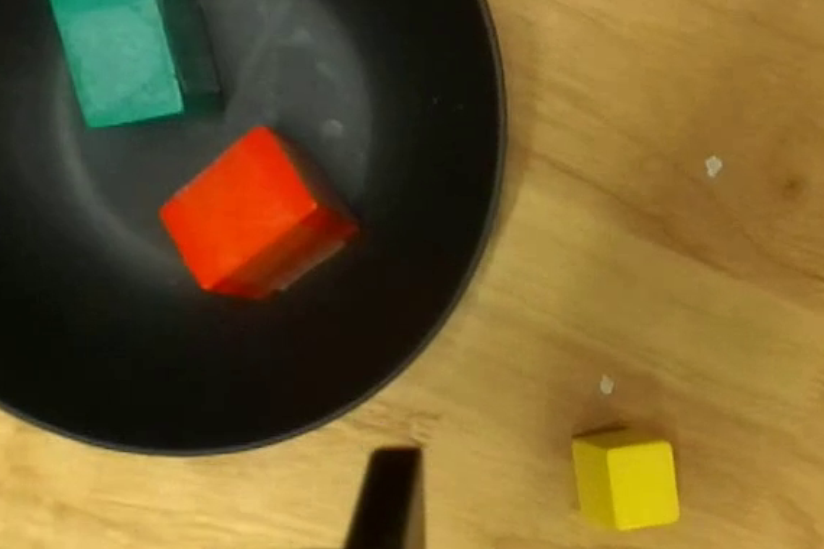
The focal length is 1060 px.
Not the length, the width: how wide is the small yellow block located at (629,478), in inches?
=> about 1.3 inches
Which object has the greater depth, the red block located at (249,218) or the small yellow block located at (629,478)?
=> the small yellow block
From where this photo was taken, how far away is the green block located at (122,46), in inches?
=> about 10.7 inches
